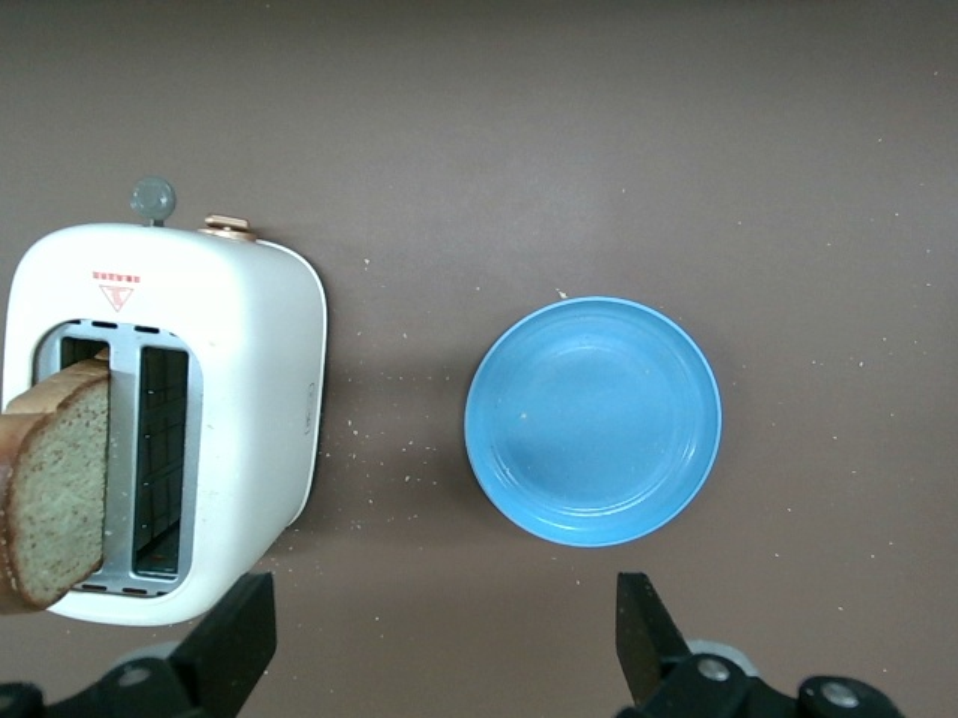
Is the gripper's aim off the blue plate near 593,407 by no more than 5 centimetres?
no
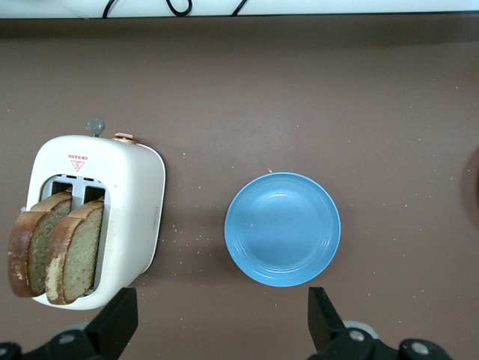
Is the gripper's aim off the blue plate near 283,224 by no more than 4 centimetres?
no
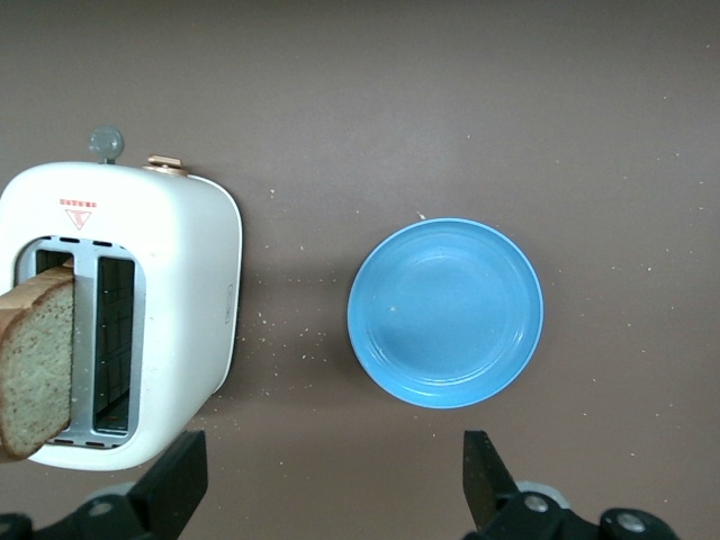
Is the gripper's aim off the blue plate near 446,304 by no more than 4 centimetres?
no
